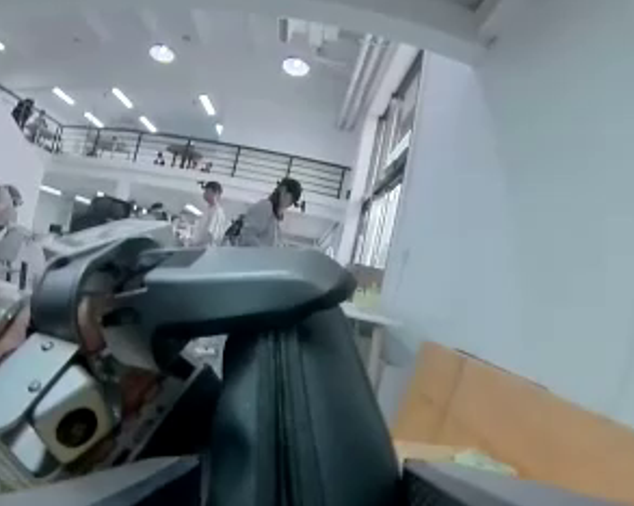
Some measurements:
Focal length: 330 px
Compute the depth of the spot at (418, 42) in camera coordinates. about 1.76 m
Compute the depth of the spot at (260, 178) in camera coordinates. about 5.86 m
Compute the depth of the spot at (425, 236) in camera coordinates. about 2.15 m
